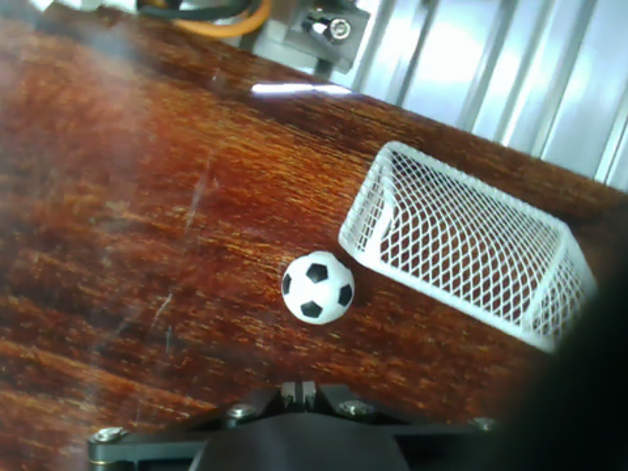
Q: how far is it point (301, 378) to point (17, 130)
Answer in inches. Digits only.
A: 7
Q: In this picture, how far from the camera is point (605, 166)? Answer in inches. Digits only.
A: 13
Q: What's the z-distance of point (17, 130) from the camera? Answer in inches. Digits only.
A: 11
